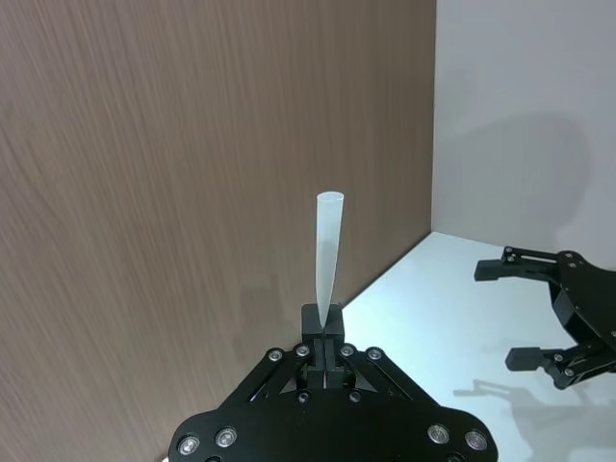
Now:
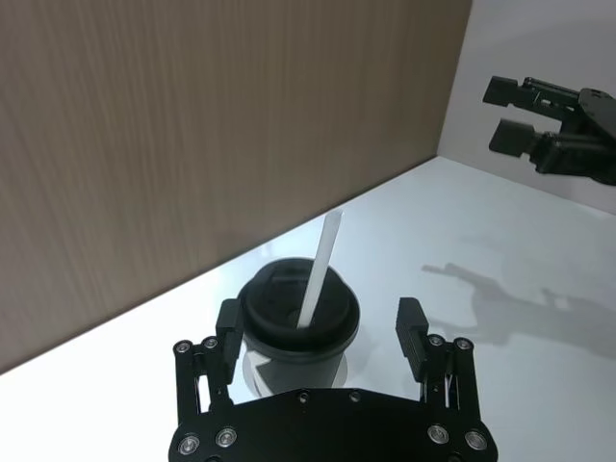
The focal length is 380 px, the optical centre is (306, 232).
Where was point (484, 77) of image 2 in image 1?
[458, 165]
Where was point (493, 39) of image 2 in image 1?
[457, 137]
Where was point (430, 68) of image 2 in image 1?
[409, 167]
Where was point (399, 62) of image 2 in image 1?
[380, 171]
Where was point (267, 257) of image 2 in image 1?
hidden
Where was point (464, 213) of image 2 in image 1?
[464, 290]
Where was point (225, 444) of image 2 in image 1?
on the gripper
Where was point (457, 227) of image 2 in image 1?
[459, 306]
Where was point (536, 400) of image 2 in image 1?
out of view
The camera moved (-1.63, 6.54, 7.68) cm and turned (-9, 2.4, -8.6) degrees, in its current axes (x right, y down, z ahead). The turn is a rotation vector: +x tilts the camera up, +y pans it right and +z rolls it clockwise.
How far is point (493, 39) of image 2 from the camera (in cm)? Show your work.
In image 1: (457, 137)
Lens distortion: small
With the camera's turn undone = (457, 137) rotated by (9, -2.4, 8.6) degrees = (463, 97)
Disparity in y = 97 - 39 = 58 px
Pixels from centre = 97 - 232 = -135 px
Depth = (focal length * move down - pixels from centre * move ahead) / disparity = (380 * 6.54 - (-135) * 7.68) / 58 = (2485.2 - (-1036.8)) / 58 = 3522 / 58 = 60.7 cm
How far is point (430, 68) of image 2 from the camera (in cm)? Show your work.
In image 1: (409, 167)
Lens distortion: small
With the camera's turn undone = (409, 167) rotated by (9, -2.4, 8.6) degrees = (409, 120)
Disparity in y = 120 - 68 = 52 px
Pixels from centre = 120 - 232 = -112 px
Depth = (focal length * move down - pixels from centre * move ahead) / disparity = (380 * 6.54 - (-112) * 7.68) / 52 = (2485.2 - (-860.16)) / 52 = 3345.36 / 52 = 64.3 cm
